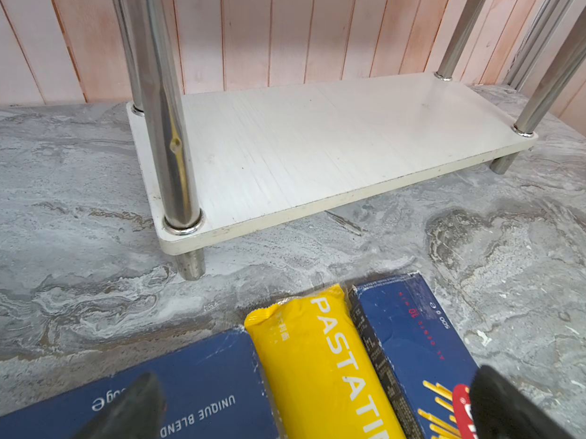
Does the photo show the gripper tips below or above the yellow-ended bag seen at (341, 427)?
The gripper tips appear above the yellow-ended bag seen at (341, 427) in the photo.
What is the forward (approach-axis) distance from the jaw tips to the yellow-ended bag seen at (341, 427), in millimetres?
Roughly 60 mm.
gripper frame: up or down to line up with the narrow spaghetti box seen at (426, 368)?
The gripper should go down.
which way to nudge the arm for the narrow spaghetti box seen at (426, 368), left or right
The narrow spaghetti box seen at (426, 368)? right.
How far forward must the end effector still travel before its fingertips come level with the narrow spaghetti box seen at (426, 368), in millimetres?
That'd be 91 mm.
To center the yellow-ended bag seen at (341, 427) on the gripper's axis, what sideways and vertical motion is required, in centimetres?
Shift 1.8 cm right and 12.2 cm down.
